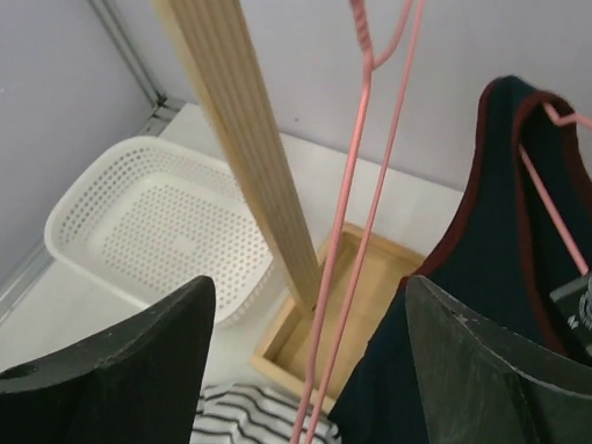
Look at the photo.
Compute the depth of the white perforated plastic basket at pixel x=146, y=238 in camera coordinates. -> About 75.8 centimeters.
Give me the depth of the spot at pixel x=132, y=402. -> Estimated at 8.4 centimeters.
